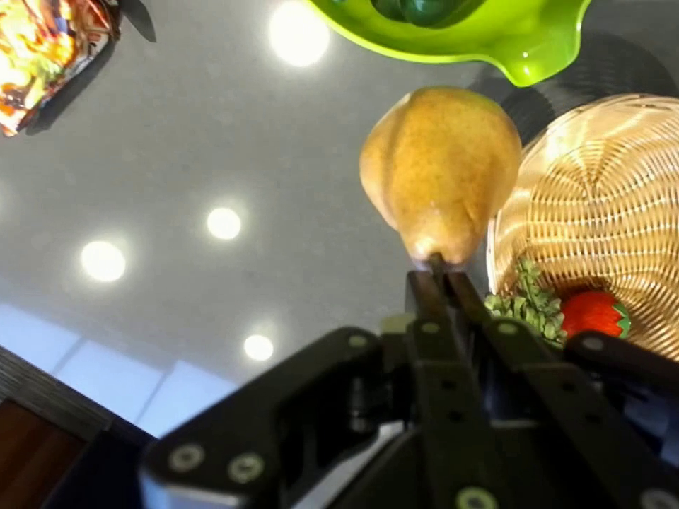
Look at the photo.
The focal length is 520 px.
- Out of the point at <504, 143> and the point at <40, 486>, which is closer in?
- the point at <504, 143>
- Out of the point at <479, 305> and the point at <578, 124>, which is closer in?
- the point at <479, 305>
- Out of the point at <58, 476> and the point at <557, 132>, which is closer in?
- the point at <557, 132>
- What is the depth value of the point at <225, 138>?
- ~394 mm
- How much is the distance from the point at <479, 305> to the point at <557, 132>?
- ~204 mm
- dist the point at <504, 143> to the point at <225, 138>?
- ~249 mm
